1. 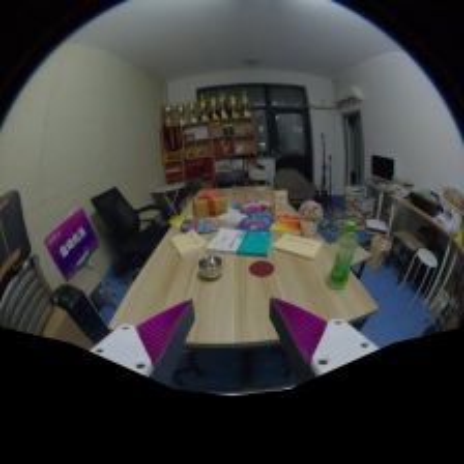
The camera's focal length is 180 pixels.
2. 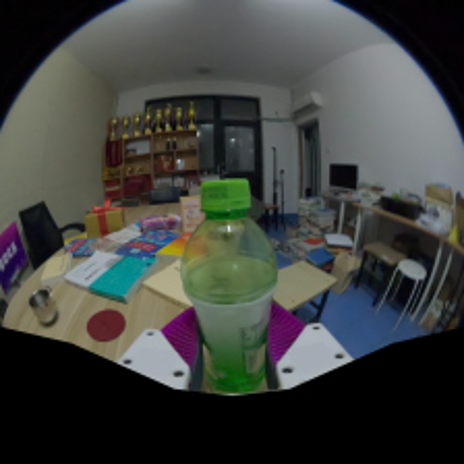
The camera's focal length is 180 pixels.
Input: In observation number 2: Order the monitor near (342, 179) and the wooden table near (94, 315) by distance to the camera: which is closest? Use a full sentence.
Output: When the monitor near (342, 179) and the wooden table near (94, 315) are compared by distance to the camera, the closer is the wooden table.
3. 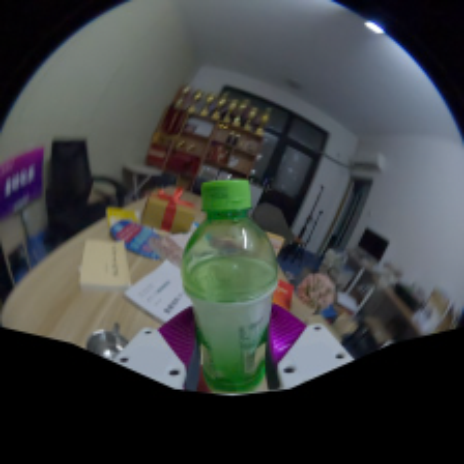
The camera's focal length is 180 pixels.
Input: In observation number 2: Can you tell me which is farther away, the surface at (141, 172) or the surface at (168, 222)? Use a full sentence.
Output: Of the pair the surface at (141, 172) and the surface at (168, 222), the one farther out is the surface at (141, 172).
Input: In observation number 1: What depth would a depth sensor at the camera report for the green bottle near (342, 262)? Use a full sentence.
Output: Along the camera's viewing axis, the green bottle near (342, 262) is 43.8 centimeters out.
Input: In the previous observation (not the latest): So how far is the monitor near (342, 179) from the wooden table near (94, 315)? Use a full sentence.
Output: The straight-line distance between the monitor near (342, 179) and the wooden table near (94, 315) is 268.1 centimeters.
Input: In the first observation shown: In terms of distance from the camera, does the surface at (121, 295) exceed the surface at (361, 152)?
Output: No.
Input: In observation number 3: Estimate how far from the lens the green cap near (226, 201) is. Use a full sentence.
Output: From the lens, the green cap near (226, 201) is about 8.8 centimeters away.
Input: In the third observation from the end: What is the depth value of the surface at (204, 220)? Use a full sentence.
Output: By my estimate, the surface at (204, 220) is 104.6 centimeters from the camera.
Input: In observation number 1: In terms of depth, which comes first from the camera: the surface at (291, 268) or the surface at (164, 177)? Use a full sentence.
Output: Between the surface at (291, 268) and the surface at (164, 177), the one more in the foreground is the surface at (291, 268).
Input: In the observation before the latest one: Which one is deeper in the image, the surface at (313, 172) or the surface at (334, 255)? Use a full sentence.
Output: Between the surface at (334, 255) and the surface at (313, 172), the object deeper in the scene is the surface at (313, 172).
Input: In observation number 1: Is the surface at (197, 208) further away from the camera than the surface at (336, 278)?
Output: Yes.
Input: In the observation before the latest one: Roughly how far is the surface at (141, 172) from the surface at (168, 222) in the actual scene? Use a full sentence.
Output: The surface at (141, 172) and the surface at (168, 222) are 249.6 centimeters apart.
